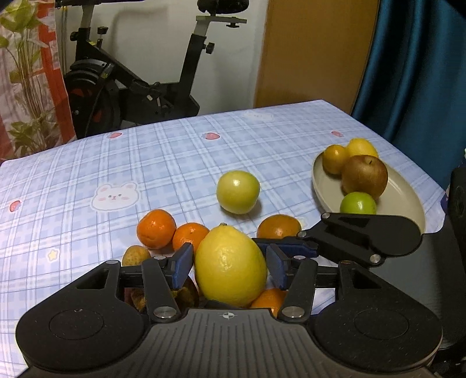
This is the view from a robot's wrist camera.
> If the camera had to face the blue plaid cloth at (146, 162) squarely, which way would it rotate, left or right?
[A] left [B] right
[A] left
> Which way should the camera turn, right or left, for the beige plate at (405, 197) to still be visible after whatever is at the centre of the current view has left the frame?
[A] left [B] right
[B] right
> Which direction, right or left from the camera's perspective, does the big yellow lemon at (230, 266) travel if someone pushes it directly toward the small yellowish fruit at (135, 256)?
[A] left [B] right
[A] left
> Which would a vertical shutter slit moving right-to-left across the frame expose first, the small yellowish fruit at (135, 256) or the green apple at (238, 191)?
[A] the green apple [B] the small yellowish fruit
[A] the green apple
